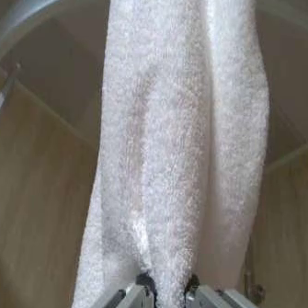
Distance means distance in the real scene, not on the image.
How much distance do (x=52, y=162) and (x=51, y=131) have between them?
9.1 centimetres

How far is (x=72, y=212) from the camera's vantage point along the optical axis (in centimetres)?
102.6

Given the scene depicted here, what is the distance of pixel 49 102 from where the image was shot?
1.035 m

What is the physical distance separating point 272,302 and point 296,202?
0.254 meters

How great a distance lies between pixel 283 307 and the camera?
85.5 centimetres

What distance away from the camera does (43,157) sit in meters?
1.021

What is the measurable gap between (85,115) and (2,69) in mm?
532

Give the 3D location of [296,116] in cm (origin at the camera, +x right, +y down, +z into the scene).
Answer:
(44.2, -8.7, 93.9)

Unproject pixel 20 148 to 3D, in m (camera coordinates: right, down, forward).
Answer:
(-0.439, -0.014, 0.979)

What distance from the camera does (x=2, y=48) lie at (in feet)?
1.593

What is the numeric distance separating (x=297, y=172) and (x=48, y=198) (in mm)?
835

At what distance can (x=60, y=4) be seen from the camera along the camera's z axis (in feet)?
1.372

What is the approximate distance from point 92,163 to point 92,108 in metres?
0.175

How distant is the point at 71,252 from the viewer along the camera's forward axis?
3.199ft

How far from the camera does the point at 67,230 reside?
0.992 m

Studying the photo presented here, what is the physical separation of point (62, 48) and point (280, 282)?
84.5cm

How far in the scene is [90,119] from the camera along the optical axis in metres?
1.069

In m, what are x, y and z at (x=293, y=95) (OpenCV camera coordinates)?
(0.410, -0.129, 0.891)
